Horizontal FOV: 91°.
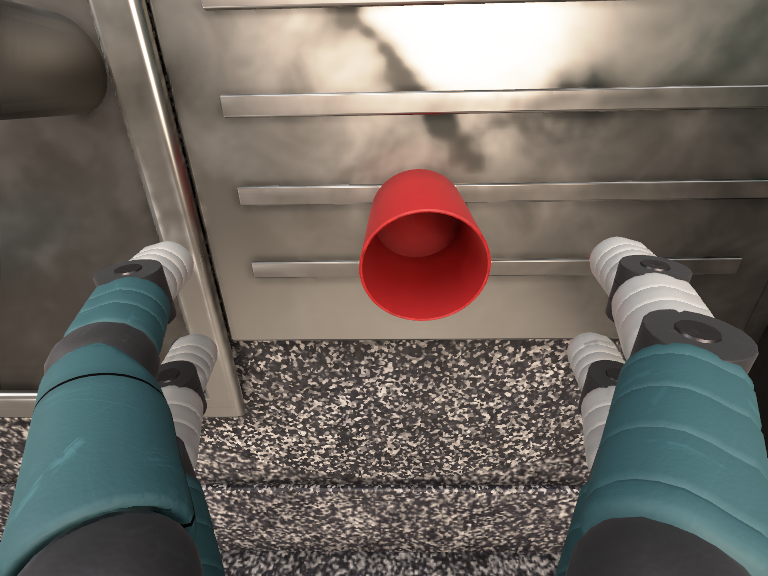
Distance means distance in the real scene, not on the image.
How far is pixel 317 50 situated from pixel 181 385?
0.26 m

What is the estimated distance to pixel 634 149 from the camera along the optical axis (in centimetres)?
30.2

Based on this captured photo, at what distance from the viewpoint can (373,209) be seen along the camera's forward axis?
0.28 meters

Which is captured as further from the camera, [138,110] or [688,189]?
[688,189]

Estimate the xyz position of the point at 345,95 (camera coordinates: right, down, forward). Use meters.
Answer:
(-0.029, -0.143, 0.283)

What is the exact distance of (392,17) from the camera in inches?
10.45

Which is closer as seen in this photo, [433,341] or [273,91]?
[273,91]

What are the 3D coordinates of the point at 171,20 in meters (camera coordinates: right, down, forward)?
(-0.150, -0.188, 0.268)

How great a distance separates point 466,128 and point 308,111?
122 millimetres

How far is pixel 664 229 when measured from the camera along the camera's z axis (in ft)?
1.09

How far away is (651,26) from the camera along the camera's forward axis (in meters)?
0.27

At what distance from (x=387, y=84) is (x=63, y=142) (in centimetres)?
26.9

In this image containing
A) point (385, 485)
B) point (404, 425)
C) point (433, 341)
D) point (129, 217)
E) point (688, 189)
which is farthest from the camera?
point (385, 485)

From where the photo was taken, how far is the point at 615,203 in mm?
322

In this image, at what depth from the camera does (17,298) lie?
0.38 metres

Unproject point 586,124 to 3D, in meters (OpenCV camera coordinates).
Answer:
(0.157, -0.126, 0.294)

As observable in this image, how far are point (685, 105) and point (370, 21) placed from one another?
23.9 cm

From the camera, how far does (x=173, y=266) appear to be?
0.380ft

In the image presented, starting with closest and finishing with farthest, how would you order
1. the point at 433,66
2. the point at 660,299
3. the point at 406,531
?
the point at 660,299 → the point at 433,66 → the point at 406,531

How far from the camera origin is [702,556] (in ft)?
0.12

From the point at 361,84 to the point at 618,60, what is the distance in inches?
7.35

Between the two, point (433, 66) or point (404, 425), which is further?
point (404, 425)

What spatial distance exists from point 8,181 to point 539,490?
66.0 cm
